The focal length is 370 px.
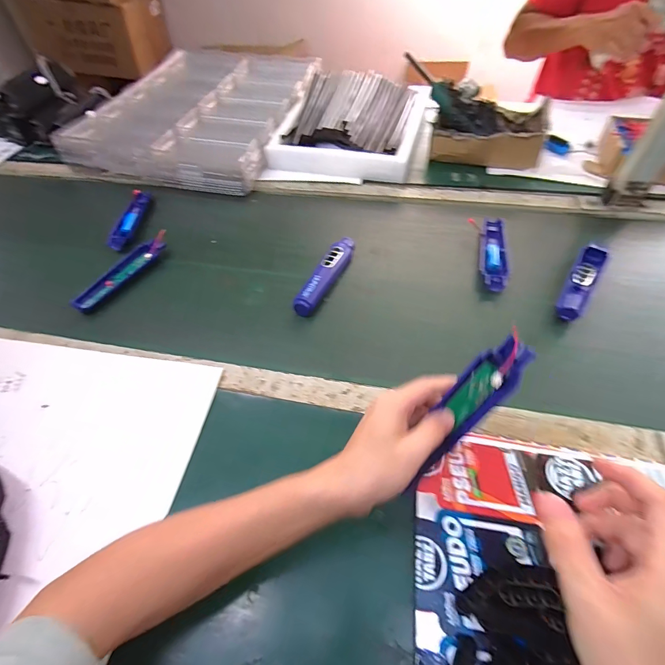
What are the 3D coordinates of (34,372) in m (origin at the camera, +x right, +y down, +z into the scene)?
(-0.408, 0.054, 0.488)

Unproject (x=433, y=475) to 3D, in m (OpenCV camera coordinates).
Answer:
(0.101, 0.143, 0.377)

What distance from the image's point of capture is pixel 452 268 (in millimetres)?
597

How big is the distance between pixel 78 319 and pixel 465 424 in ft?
1.876

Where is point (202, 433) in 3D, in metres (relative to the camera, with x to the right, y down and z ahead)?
(-0.152, 0.117, 0.426)

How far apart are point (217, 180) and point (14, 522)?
59.9cm

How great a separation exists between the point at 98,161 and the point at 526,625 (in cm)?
98.3

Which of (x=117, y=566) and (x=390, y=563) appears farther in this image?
(x=390, y=563)

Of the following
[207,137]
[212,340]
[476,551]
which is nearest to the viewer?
[476,551]

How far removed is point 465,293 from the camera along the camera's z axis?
57.7 cm

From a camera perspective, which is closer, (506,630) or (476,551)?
(506,630)

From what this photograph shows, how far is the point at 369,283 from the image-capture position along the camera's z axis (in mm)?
581

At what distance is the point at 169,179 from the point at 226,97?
339mm

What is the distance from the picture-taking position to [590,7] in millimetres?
884

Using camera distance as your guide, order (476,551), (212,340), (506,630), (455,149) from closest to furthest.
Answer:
(506,630) → (476,551) → (212,340) → (455,149)

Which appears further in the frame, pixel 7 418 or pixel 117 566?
pixel 7 418

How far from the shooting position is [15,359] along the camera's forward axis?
0.495m

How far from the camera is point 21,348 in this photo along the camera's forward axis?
50.3 centimetres

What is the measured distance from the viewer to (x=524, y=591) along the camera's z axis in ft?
1.039

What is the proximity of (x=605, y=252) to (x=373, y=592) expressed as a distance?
0.559m

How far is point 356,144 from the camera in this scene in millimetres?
753

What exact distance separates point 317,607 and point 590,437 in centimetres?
33.3

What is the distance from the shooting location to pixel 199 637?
316 mm
